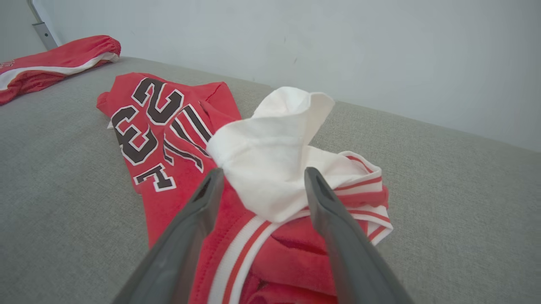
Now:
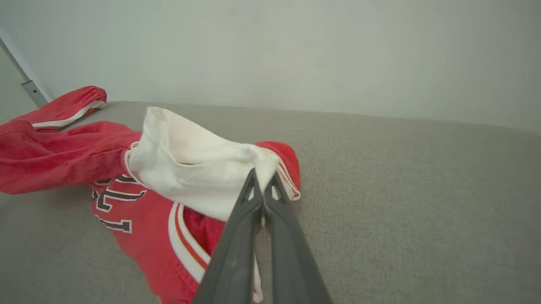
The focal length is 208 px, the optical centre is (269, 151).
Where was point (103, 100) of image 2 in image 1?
[116, 53]
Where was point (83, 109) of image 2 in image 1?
[94, 60]
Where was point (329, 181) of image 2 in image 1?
hidden
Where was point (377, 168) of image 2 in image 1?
[420, 179]
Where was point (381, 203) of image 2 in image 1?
[425, 222]
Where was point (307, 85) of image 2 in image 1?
[338, 72]
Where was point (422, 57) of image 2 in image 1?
[473, 63]
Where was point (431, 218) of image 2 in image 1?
[480, 248]
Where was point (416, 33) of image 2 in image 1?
[473, 34]
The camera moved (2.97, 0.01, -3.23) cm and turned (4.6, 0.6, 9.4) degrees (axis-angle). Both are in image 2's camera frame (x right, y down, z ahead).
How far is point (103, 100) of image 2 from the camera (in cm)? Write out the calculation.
In image 1: (116, 53)
Lens distortion: small
Corrected for the turn = (116, 53) rotated by (-4.6, -0.6, -9.4) degrees = (105, 97)
Disparity in y = 97 − 100 = -3 px, too small to triangulate
Depth by eye ≈ 48.5 cm
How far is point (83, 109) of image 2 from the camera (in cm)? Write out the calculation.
In image 1: (94, 60)
Lens distortion: too large to triangulate
Depth by eye ≈ 44.0 cm
